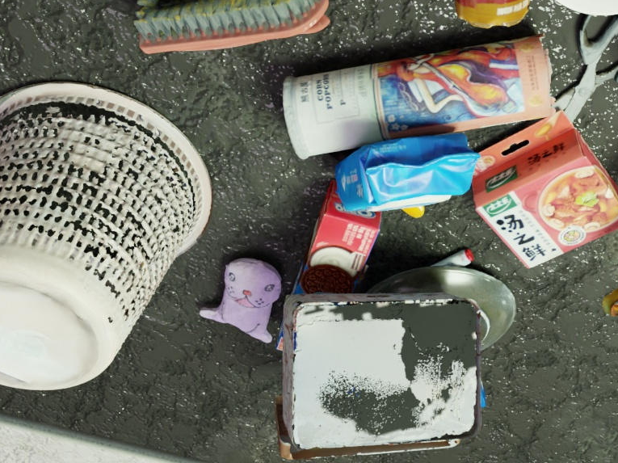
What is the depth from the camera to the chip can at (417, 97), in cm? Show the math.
Edge pixels: (285, 120), (550, 75)
Real size across the view ≈ 22.3 cm
Apparent size = √((550 - 285)² + (120 - 75)²) = 269 px
Focal length ≈ 740 px
Distance = focal length × real size / apparent size = 740 × 22.3 / 269 = 61.3 cm
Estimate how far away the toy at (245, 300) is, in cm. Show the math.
Edge pixels: (199, 310), (271, 340)
Real size across the view ≈ 8.2 cm
Apparent size = √((271 - 199)² + (340 - 310)²) = 78 px
Distance = focal length × real size / apparent size = 740 × 8.2 / 78 = 77.8 cm
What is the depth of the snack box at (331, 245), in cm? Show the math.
Edge pixels: (335, 181), (297, 294)
Real size across the view ≈ 12.2 cm
Apparent size = √((335 - 297)² + (294 - 181)²) = 119 px
Distance = focal length × real size / apparent size = 740 × 12.2 / 119 = 75.9 cm
